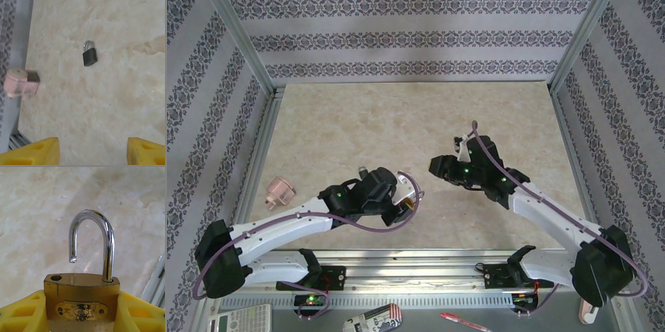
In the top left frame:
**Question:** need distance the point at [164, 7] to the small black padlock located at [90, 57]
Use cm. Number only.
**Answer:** 15.9

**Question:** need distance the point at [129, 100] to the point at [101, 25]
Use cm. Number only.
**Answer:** 16.1

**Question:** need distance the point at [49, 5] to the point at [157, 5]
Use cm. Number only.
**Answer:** 37.8

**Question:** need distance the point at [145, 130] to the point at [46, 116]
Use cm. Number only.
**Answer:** 30.7

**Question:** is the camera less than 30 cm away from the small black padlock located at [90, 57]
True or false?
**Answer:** false

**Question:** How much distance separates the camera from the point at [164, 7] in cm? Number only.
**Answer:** 25.3

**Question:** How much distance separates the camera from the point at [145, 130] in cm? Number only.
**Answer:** 26.7

